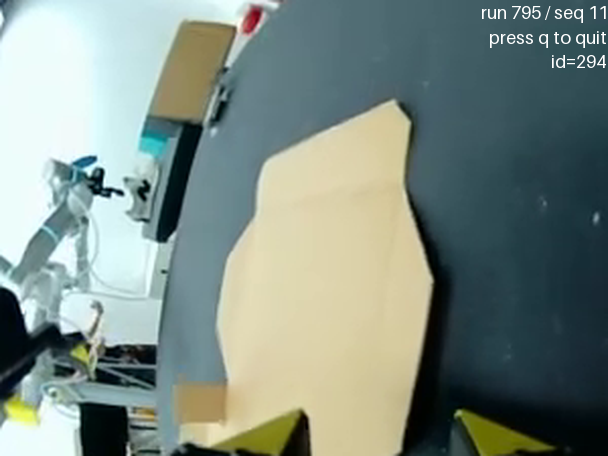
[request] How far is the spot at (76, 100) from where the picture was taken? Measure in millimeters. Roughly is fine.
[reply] 2854
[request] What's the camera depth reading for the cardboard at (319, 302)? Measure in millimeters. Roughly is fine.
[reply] 218
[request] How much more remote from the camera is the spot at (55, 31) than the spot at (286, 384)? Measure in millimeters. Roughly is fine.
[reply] 2496
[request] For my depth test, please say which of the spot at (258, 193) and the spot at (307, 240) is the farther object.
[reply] spot at (258, 193)
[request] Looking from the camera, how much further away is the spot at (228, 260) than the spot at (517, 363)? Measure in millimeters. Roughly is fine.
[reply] 276
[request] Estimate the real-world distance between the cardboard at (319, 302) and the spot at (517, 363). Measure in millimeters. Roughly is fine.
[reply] 125
